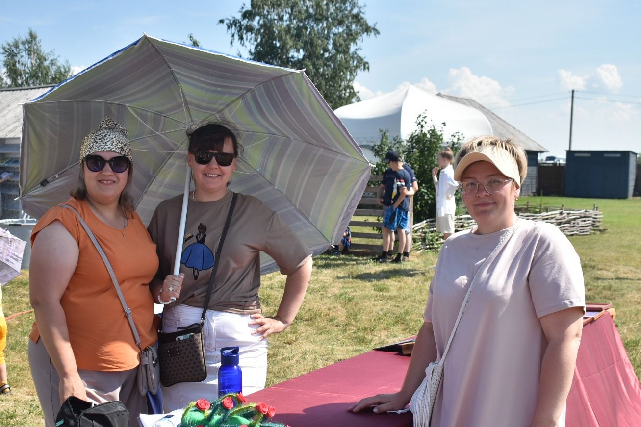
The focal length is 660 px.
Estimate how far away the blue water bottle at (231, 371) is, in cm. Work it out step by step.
Edge pixels: (230, 346), (230, 393)
True size: about 18.8 cm
Size in pixels = 393 - 346 = 47 px
Distance = focal length * true size / size in pixels = 660 * 18.8 / 47 = 264.0 cm
